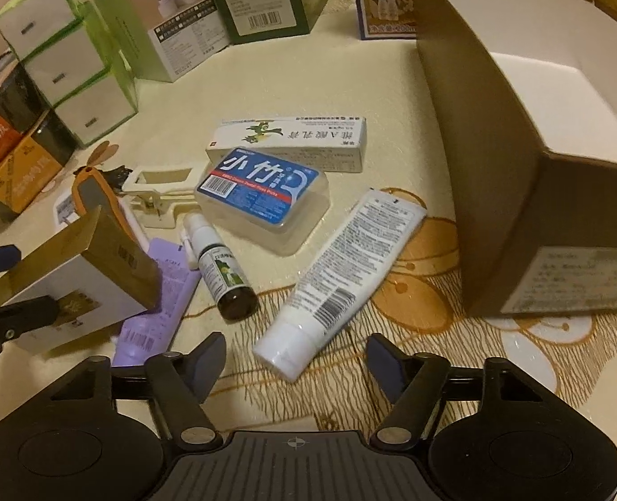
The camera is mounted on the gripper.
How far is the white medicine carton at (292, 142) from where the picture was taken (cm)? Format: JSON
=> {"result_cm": 24}
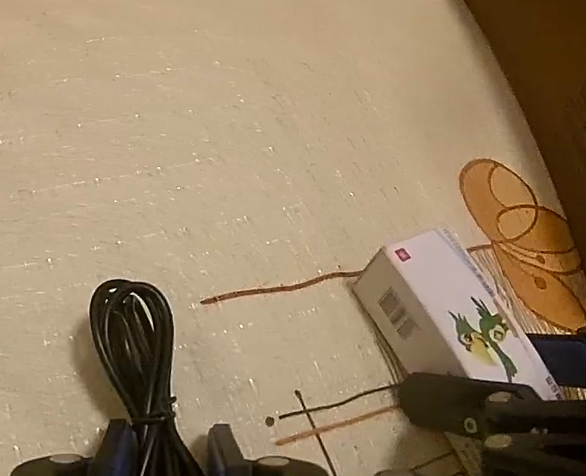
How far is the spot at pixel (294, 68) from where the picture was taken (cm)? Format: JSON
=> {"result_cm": 30}
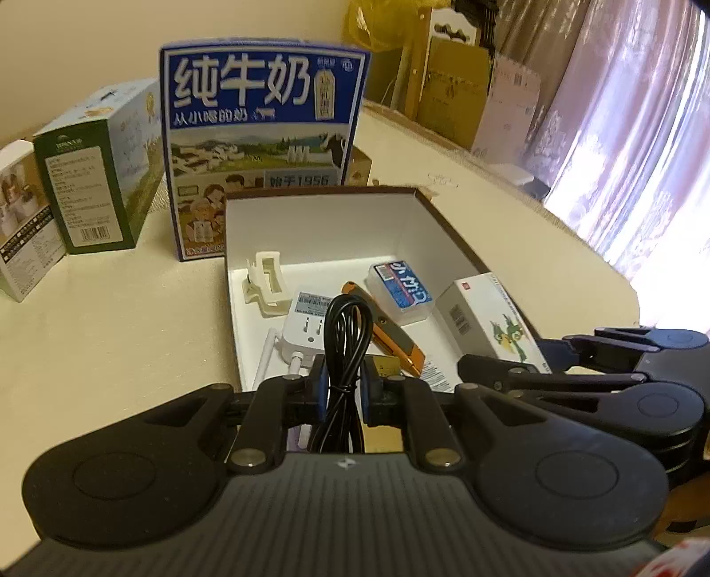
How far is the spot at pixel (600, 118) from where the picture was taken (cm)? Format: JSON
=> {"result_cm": 104}
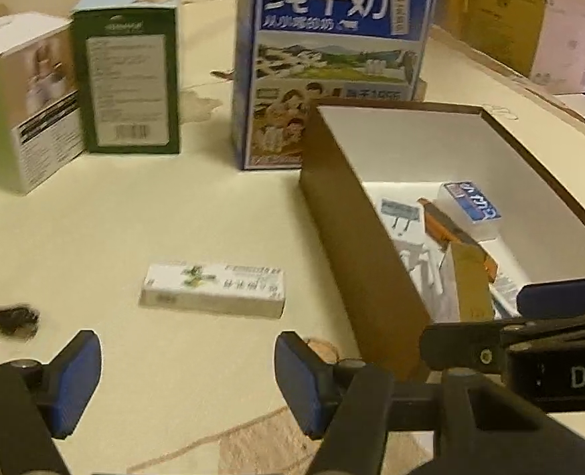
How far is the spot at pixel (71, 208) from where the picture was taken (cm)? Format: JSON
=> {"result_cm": 53}
